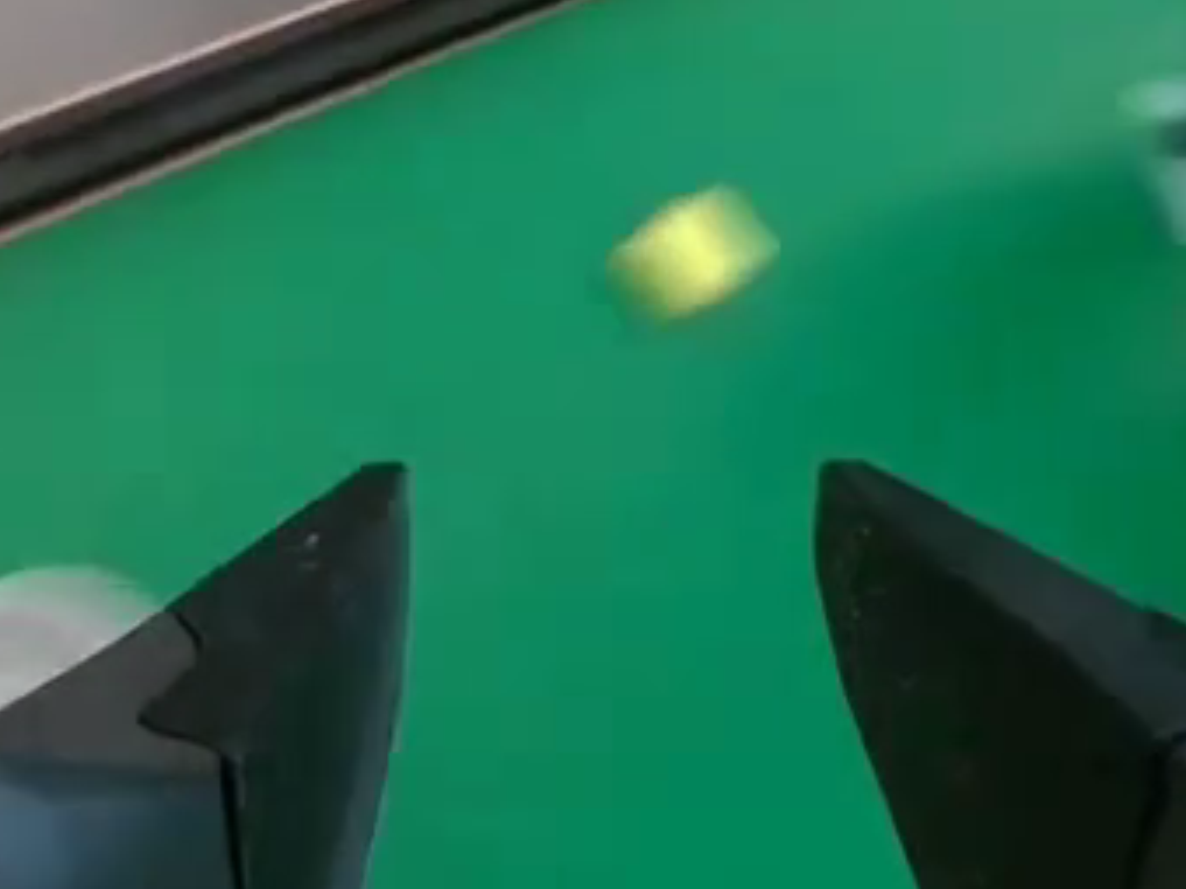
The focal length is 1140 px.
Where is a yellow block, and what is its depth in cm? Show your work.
Pixel: (697, 250)
Edges: (657, 212), (730, 293)
Apparent size = sqrt((730 - 657)^2 + (293 - 212)^2) = 109 px
Physical size ≈ 3.6 cm
Depth = focal length * physical size / apparent size = 1140 * 3.6 / 109 = 37.7 cm
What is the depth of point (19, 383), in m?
0.30
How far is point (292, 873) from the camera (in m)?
0.07
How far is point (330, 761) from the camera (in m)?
0.08
